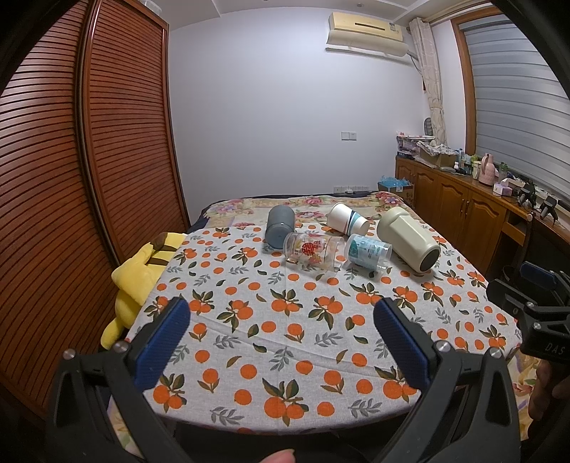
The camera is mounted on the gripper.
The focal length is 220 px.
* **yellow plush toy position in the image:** (139, 278)
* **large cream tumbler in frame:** yes
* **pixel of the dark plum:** not found
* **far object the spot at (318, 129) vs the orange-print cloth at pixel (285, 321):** spot at (318, 129)
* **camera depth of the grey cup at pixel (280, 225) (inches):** 18.0
